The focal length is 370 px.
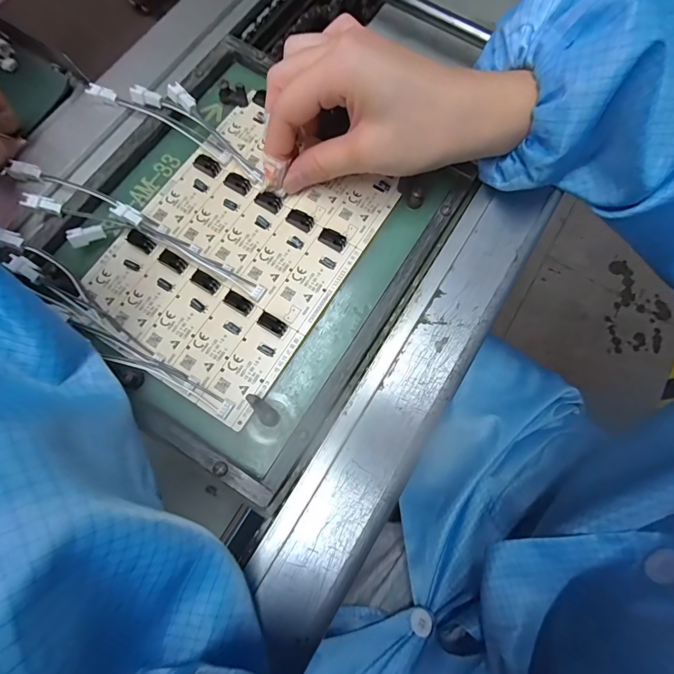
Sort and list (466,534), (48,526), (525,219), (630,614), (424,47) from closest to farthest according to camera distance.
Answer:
1. (48,526)
2. (630,614)
3. (525,219)
4. (466,534)
5. (424,47)

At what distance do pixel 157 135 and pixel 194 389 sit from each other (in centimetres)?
16.9

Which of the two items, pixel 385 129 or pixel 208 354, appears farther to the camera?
pixel 208 354

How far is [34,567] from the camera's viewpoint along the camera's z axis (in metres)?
0.098

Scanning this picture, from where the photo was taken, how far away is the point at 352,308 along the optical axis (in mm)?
227

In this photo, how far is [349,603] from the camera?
35.8 cm

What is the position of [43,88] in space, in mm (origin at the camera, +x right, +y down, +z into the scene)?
(-198, -167, 252)

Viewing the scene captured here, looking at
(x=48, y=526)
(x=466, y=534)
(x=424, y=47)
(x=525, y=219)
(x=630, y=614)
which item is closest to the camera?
(x=48, y=526)

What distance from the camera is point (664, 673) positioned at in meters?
0.147

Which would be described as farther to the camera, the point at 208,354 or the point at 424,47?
the point at 424,47

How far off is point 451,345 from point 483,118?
0.120 m

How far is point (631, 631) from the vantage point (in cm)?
17.4

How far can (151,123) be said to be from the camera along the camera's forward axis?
243 mm

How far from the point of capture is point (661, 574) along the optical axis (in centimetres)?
18.7

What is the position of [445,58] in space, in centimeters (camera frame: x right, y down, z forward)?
(12.5, -32.0, 43.0)

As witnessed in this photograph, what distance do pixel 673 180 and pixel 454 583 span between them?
0.346 m

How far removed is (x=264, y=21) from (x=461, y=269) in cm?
25.0

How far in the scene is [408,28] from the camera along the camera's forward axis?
1.388 feet

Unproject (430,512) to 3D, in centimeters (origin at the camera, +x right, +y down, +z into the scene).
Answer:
(9.2, 17.3, 37.0)

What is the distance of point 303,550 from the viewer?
181mm

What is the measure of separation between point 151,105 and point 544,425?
1.439ft

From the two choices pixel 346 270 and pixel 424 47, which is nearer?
pixel 346 270
